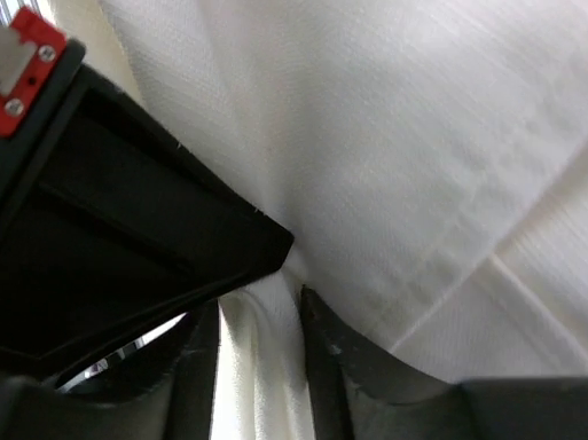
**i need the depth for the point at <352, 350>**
About 95 mm.

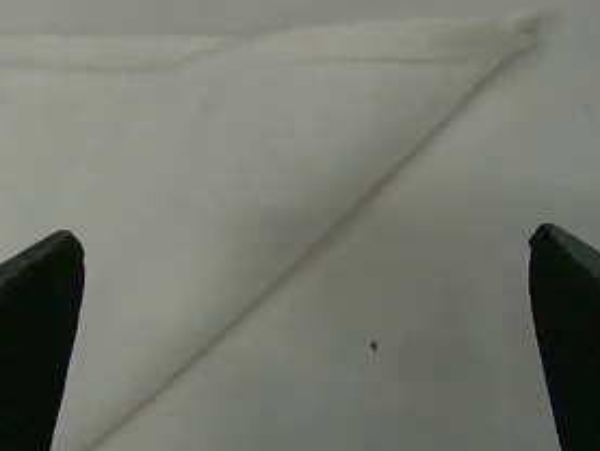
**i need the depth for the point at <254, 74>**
About 243 mm.

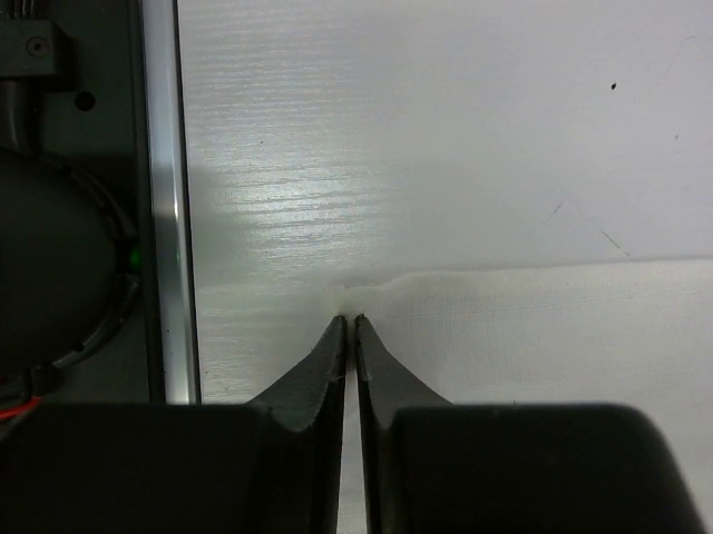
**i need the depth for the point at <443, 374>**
About 161 mm.

